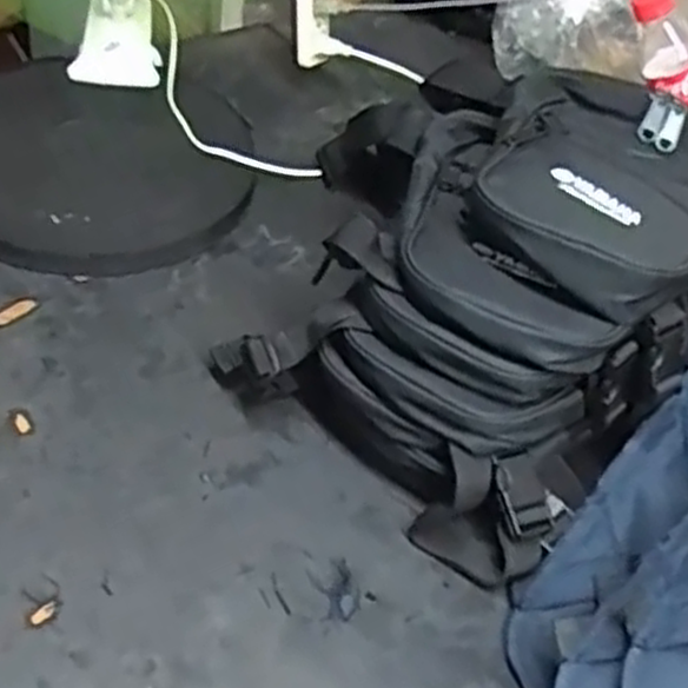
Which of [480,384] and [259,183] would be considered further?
[259,183]

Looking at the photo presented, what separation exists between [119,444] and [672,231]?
38.0 centimetres

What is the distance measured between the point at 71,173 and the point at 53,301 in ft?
0.414

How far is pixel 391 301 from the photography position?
579 mm

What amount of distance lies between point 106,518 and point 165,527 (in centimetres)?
3.6

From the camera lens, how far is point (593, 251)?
1.837ft

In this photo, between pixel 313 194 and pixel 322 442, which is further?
pixel 313 194

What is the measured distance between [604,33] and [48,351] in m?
0.591

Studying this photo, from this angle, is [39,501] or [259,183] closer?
[39,501]

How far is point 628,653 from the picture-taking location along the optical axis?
477mm

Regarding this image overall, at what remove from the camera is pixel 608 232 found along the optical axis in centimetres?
57.9

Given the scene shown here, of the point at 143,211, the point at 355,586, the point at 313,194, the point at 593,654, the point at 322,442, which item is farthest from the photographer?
the point at 313,194

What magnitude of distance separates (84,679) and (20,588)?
0.219ft

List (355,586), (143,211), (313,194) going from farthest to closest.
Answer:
(313,194) > (143,211) > (355,586)

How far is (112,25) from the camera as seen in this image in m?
0.894

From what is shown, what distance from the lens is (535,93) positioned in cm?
70.5

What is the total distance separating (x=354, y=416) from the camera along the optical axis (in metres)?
0.619

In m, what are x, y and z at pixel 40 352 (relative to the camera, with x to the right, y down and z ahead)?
(-0.220, 0.006, 0.662)

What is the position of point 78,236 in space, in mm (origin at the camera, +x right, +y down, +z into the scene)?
(-214, -87, 736)

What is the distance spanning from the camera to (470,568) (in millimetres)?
580

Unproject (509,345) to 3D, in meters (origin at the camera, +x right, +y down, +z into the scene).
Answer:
(0.097, 0.001, 0.555)

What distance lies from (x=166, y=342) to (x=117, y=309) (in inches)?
2.04

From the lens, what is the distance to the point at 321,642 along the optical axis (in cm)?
53.2
